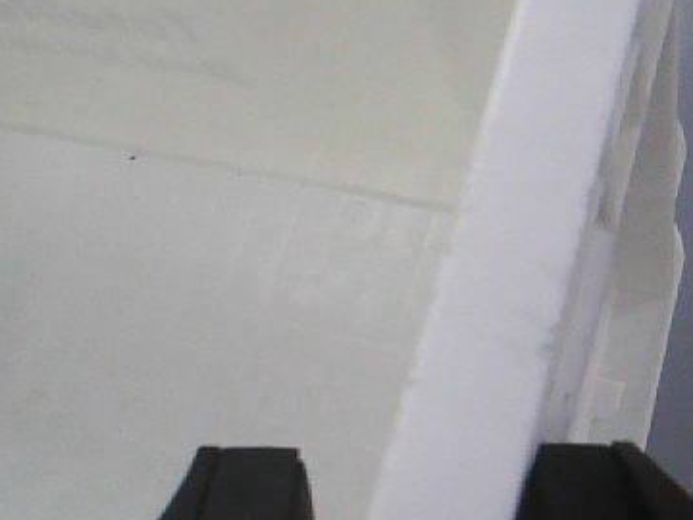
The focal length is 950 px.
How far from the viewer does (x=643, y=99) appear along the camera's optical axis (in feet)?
0.48

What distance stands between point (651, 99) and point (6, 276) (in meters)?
0.28

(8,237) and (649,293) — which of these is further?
(8,237)

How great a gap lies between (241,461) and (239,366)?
0.25 metres

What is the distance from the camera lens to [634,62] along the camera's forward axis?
11.9 centimetres

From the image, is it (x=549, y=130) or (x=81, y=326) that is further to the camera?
(x=81, y=326)

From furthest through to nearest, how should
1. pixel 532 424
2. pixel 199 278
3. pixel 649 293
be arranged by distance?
pixel 199 278, pixel 649 293, pixel 532 424

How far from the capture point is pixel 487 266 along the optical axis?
110 mm

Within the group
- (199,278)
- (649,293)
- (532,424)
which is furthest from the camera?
(199,278)

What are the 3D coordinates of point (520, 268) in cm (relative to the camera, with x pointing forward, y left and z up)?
(10.9, -2.0, -0.1)

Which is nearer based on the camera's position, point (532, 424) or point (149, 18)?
point (532, 424)

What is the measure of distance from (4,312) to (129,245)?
0.06 meters

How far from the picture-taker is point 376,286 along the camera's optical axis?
34.6cm

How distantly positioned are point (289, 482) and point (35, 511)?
28.2cm

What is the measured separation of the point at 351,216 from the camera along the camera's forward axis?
0.36 meters

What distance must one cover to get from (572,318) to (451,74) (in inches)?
6.85

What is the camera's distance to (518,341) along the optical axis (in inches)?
4.15

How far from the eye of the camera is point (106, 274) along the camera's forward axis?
0.38 m

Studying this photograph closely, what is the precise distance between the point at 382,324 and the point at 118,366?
10.2 centimetres

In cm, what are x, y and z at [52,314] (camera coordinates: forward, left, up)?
(38.2, 11.4, -2.1)

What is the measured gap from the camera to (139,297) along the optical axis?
0.37m

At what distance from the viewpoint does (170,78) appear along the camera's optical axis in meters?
0.34

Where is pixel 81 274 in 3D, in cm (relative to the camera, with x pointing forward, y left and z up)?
(38.4, 10.4, -0.6)
